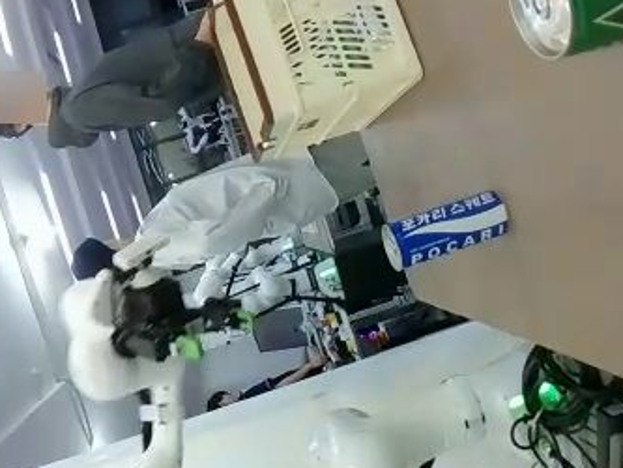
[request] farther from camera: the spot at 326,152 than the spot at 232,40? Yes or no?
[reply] yes
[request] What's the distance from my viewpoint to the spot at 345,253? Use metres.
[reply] about 3.08 m
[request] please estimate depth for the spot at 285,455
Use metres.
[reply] about 1.93 m
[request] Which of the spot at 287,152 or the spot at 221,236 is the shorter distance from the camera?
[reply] the spot at 287,152
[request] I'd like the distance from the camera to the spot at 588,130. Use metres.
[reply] about 0.50 m
